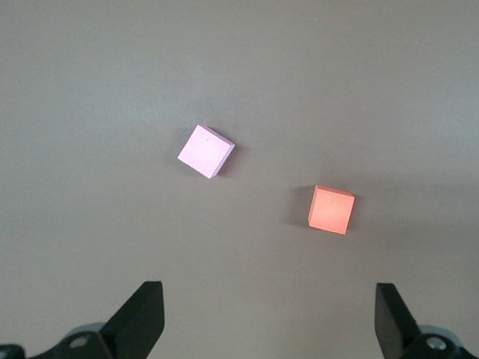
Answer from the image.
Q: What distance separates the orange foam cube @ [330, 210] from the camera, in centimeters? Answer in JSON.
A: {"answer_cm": 57.0}
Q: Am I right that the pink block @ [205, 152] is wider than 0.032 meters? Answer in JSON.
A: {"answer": true}
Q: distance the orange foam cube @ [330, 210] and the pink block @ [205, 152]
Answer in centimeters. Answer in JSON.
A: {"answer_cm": 21.7}
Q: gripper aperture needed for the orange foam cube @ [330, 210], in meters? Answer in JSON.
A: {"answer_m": 0.063}
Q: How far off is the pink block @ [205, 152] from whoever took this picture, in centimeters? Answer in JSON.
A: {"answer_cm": 56.3}
